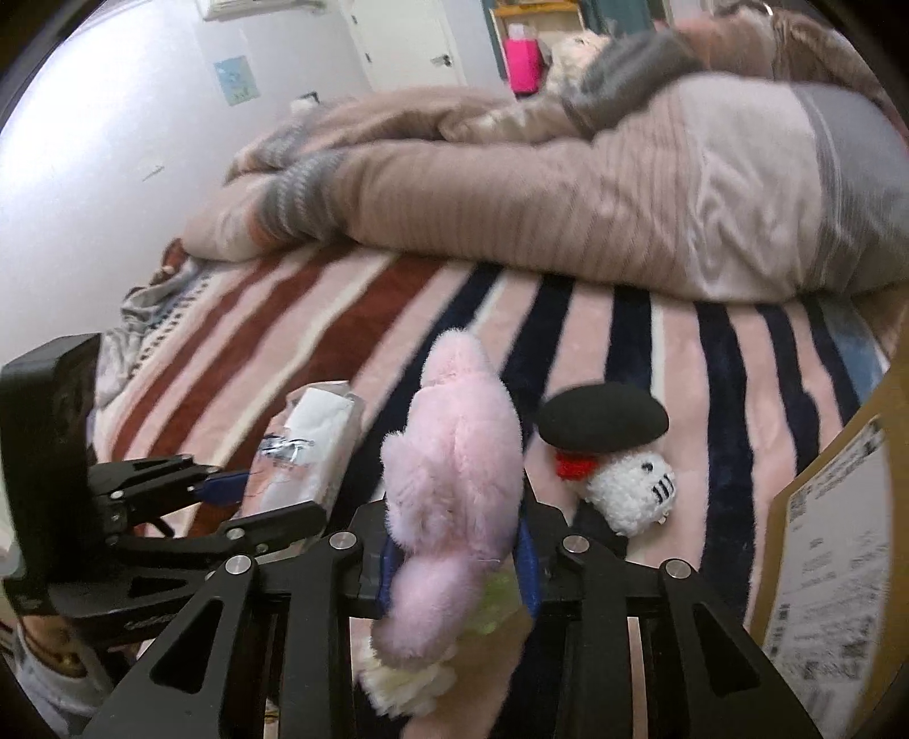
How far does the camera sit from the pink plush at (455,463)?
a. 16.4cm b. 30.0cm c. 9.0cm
c
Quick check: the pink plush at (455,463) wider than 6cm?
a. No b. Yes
a
